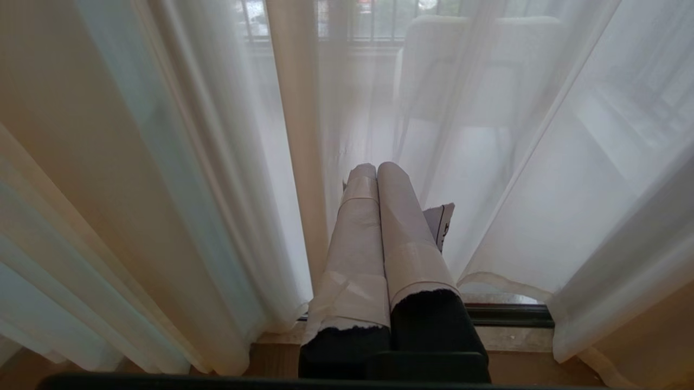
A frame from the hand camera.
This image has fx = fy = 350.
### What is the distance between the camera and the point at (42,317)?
The point at (42,317) sits about 95.6 cm away.

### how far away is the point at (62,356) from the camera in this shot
Roughly 101.6 cm.

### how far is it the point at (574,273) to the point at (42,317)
Best guess: 142.0 cm.

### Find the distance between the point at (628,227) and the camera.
71.6 cm, roughly.

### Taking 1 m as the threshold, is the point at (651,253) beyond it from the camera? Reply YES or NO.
NO.

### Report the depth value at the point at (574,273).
The camera is 86.6 cm from the point at (574,273).

